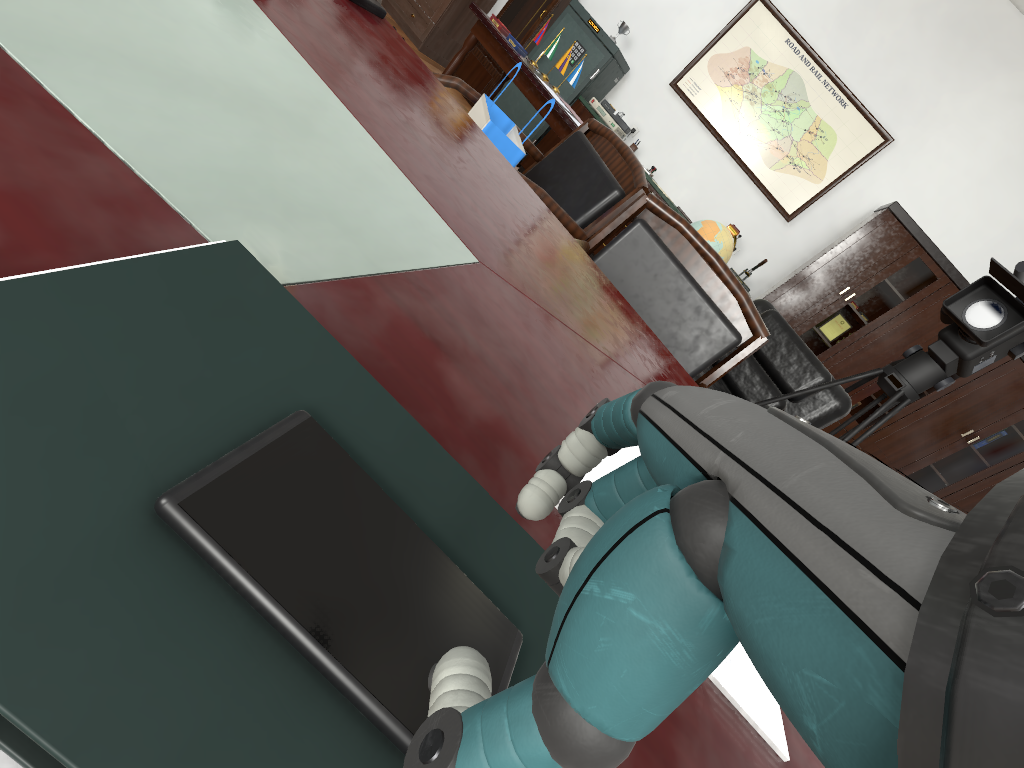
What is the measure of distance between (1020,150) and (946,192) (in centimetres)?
50.2

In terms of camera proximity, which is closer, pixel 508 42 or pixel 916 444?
pixel 508 42

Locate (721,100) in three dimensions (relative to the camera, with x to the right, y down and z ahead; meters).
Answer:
(1.903, -2.575, 4.599)

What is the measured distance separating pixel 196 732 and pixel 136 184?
262 millimetres

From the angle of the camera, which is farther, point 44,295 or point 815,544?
point 44,295

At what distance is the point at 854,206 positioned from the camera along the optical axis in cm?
440.3

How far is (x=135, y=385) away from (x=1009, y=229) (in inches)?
227.37

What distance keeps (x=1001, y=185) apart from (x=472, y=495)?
5.637 m

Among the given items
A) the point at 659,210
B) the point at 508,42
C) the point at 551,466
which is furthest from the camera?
the point at 508,42

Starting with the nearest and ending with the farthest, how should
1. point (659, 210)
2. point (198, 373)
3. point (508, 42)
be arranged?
point (198, 373), point (659, 210), point (508, 42)

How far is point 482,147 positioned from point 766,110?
4710mm

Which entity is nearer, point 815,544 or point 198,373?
point 815,544

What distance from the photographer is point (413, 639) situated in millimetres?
182

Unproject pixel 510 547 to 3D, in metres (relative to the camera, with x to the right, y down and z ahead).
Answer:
(-0.001, 0.086, 0.265)

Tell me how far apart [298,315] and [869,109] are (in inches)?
216.65

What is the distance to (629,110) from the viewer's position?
16.160ft

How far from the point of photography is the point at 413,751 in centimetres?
9.5

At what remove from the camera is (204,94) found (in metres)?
0.363

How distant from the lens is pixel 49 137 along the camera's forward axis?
0.243 metres

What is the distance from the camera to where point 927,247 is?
390.0 centimetres

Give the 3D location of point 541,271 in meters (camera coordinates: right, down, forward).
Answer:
(0.041, -0.155, 0.696)

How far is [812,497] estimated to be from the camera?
0.205ft

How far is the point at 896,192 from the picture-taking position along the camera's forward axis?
14.010ft
